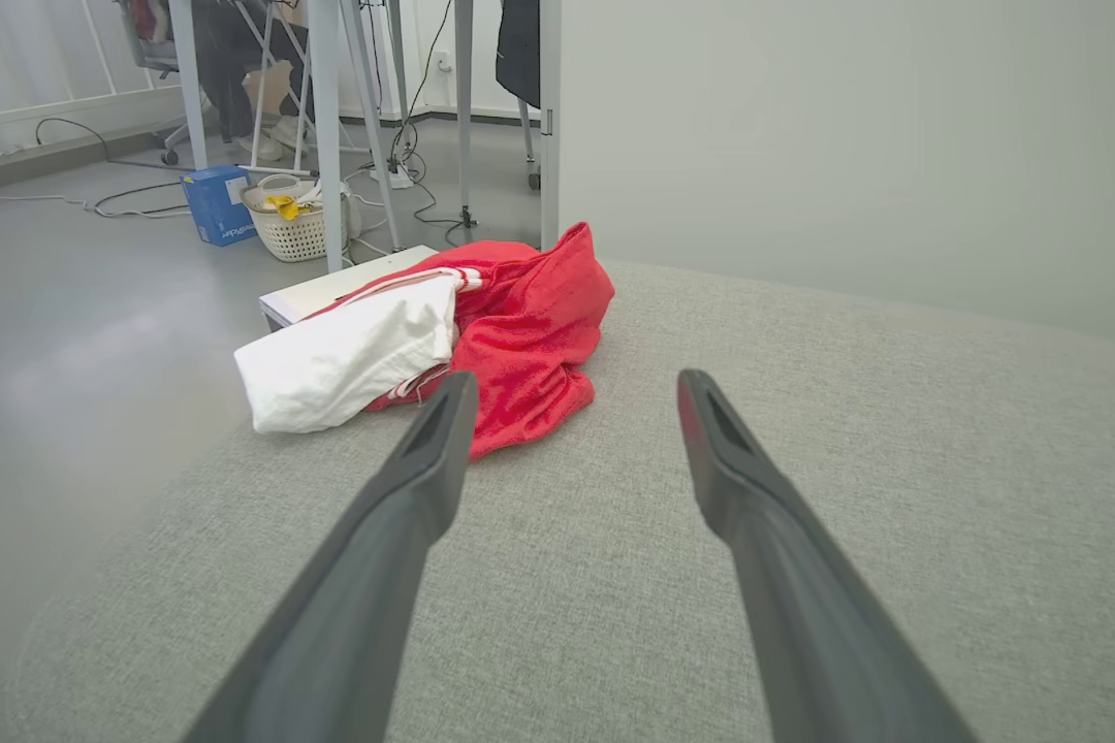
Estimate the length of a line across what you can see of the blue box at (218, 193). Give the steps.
Physical span ~ 19.4 cm
Opposite edges: (212, 167), (231, 243)
Span in pixels = sqrt((231 - 212)**2 + (243 - 167)**2) = 78 px
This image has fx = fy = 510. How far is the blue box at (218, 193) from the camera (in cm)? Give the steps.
Distance = focal length * physical span / span in pixels = 510 * 19.4 / 78 = 126.8 cm
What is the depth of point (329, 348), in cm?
26.6
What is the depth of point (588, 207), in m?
0.708
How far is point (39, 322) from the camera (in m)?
1.081
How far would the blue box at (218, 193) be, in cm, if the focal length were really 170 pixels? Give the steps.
Distance = focal length * physical span / span in pixels = 170 * 19.4 / 78 = 42.3 cm
